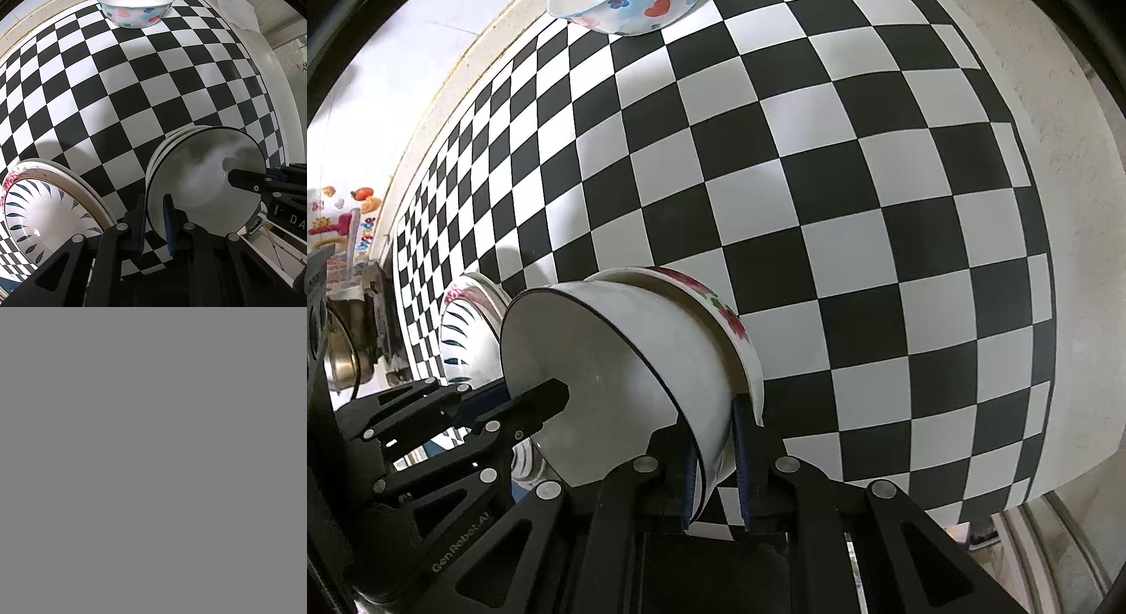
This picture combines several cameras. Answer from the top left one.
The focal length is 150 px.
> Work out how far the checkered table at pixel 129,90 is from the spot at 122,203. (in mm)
145 mm
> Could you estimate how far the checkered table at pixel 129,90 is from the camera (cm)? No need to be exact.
17 cm
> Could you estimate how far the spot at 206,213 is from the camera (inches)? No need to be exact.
6 in
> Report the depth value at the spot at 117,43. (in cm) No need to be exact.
16 cm
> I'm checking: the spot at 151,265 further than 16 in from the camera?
Nope
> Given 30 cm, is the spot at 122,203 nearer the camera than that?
Yep
